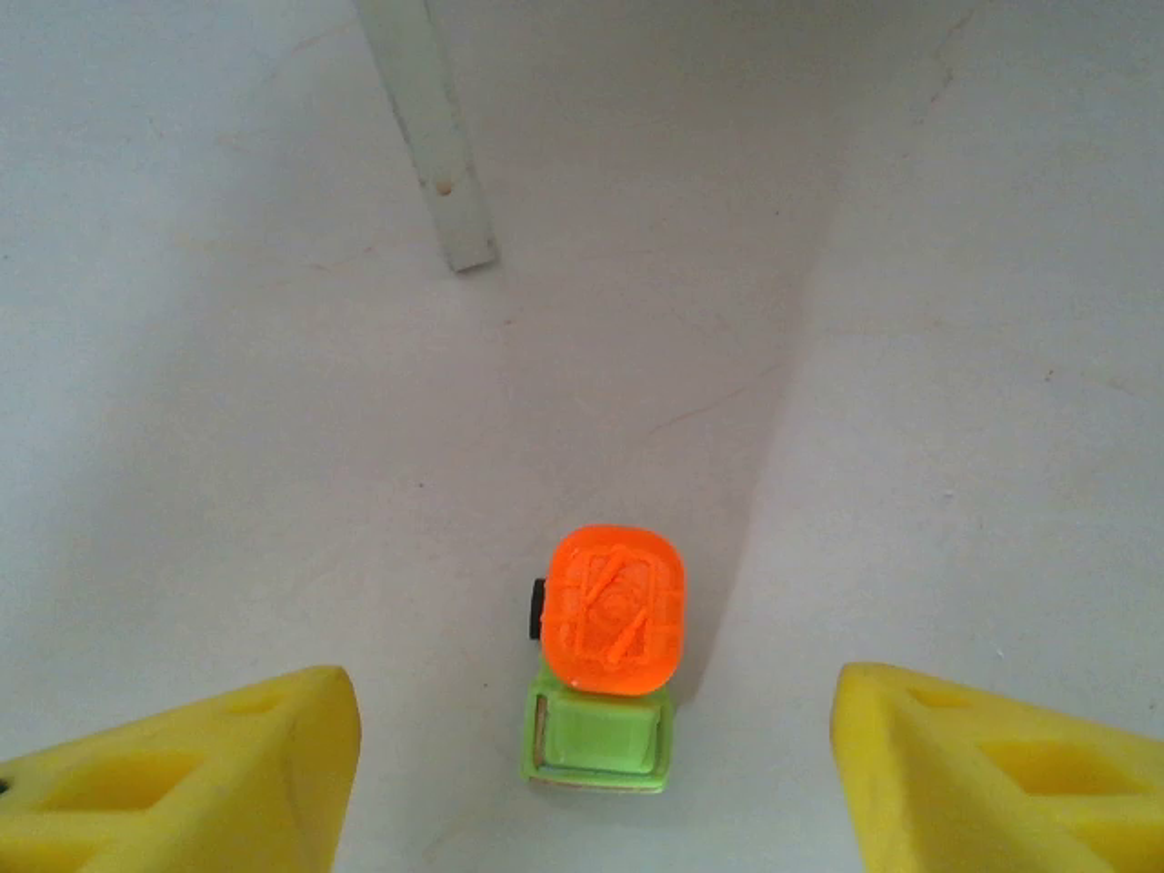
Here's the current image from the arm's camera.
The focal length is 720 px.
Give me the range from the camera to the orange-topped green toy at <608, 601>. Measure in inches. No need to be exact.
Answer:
5 in
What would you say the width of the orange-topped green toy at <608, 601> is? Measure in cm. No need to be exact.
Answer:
2 cm
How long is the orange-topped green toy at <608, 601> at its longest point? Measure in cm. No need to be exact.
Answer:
5 cm
